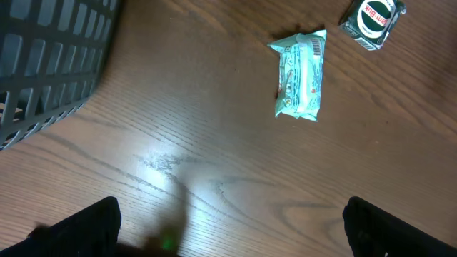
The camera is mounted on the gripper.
Quick one: gripper-relative move to the teal packet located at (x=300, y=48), all three components, in metres? Round it. Right: 0.09 meters / up: 0.03 meters / forward: 0.24 meters
